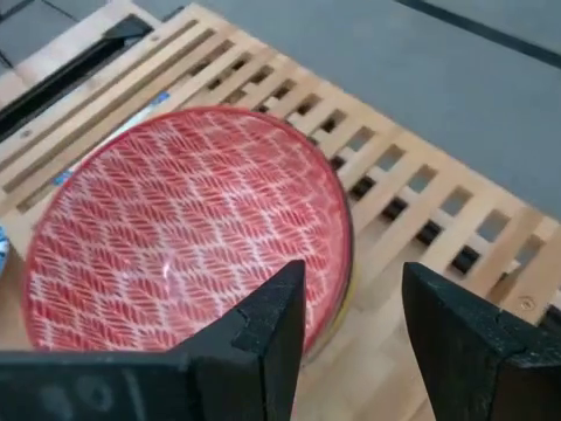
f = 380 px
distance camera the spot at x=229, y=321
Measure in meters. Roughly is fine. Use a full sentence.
From the viewpoint of this photo, the spot at x=229, y=321 is 0.07 meters away.

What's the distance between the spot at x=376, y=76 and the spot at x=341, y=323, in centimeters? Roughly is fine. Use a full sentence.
Going straight from the spot at x=376, y=76 to the spot at x=341, y=323 covers 161 centimeters.

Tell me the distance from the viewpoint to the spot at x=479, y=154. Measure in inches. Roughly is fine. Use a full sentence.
From where the picture was taken, the spot at x=479, y=154 is about 53 inches away.

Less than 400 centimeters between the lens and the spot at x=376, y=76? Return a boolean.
True

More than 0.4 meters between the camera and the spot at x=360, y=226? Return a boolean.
False

